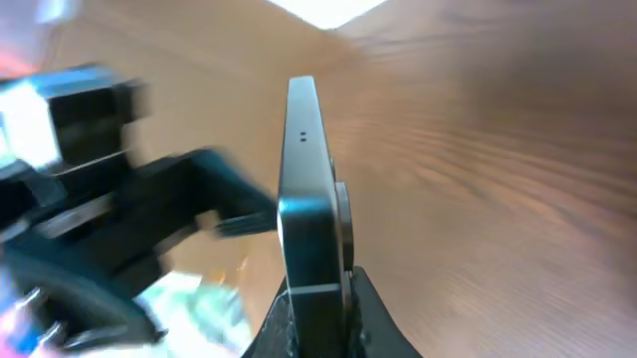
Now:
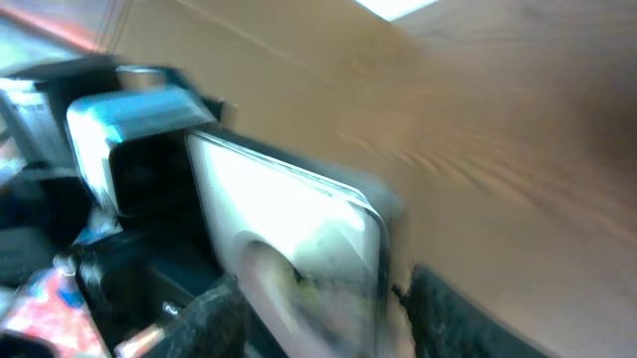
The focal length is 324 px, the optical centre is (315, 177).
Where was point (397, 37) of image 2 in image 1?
[337, 44]
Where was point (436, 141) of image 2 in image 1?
[379, 141]
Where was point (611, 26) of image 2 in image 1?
[514, 22]
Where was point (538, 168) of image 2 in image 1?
[469, 157]
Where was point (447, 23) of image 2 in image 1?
[379, 27]
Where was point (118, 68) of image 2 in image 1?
moved
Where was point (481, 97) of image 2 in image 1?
[414, 95]
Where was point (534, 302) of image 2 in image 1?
[476, 285]
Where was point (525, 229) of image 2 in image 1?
[462, 216]
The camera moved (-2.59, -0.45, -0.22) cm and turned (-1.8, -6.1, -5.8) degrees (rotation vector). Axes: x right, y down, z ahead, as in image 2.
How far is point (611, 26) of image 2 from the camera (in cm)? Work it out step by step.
Match in image 1: (514, 22)
Lens distortion: small
With the camera's turn undone = (514, 22) rotated by (1.8, 6.1, 5.8) degrees = (586, 21)
Parallax in x = 586 - 611 = -25 px
Pixels from centre = 586 - 315 = 271 px
Depth = (focal length * move right - pixels from centre * move ahead) / parallax = (324 * (-2.59) - 271 * (-0.22)) / (-25) = (-839.16 - (-59.62)) / (-25) = -779.54 / (-25) = 31.2 cm
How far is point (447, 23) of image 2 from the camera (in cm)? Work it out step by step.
Match in image 1: (379, 27)
Lens distortion: small
With the camera's turn undone = (379, 27) rotated by (1.8, 6.1, 5.8) degrees = (433, 19)
Parallax in x = 433 - 447 = -14 px
Pixels from centre = 433 - 315 = 118 px
Depth = (focal length * move right - pixels from centre * move ahead) / parallax = (324 * (-2.59) - 118 * (-0.22)) / (-14) = (-839.16 - (-25.96)) / (-14) = -813.2 / (-14) = 58.1 cm
